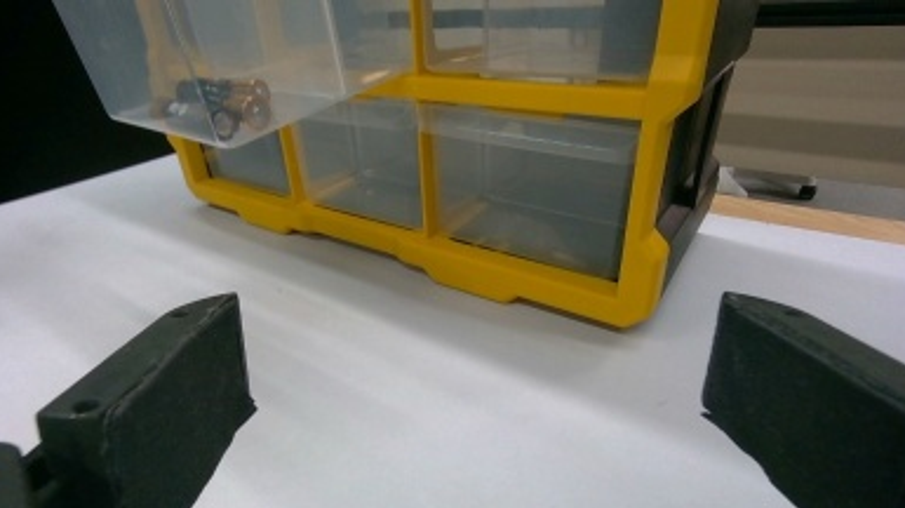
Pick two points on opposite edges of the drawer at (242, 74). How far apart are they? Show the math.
Real size ≈ 15.6 cm
Endpoints: (88, 74), (396, 74)
Size in the image = 396 − 88 = 308 px
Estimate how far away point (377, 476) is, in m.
0.199
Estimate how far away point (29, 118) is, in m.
1.033
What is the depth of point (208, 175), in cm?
44.3
